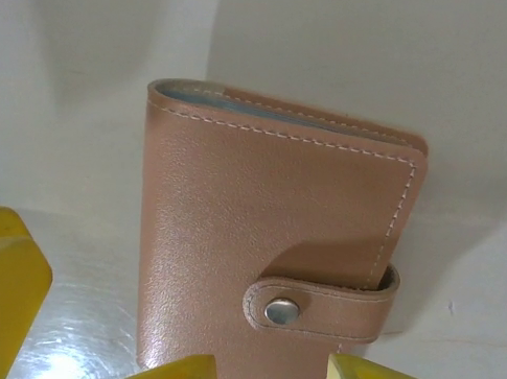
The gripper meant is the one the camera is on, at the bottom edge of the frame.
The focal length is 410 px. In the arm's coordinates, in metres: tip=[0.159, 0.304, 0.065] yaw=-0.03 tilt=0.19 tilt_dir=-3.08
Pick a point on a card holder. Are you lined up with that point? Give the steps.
Card holder: pixel (279, 251)
Where the gripper would land: (290, 302)
Error right in the picture ≈ -0.003 m
Error up in the picture ≈ 0.014 m
Picture right, in the arm's axes = (cos(yaw), sin(yaw)) = (cos(-0.03), sin(-0.03)) = (1.000, -0.030)
Picture up, in the arm's axes = (-sin(yaw), cos(yaw)) = (0.030, 1.000)
Move = error right × picture right + error up × picture up = -0.003 × (1.000, -0.030) + 0.014 × (0.030, 1.000) = (-0.003, 0.014) m
New position = tip + move = (0.159, 0.304) + (-0.003, 0.014) = (0.156, 0.318) m
Length of the move = √((-0.003)² + 0.014²) = 0.014 m
Lined up (within 0.02 m)? 0.014 < 0.02, so yes
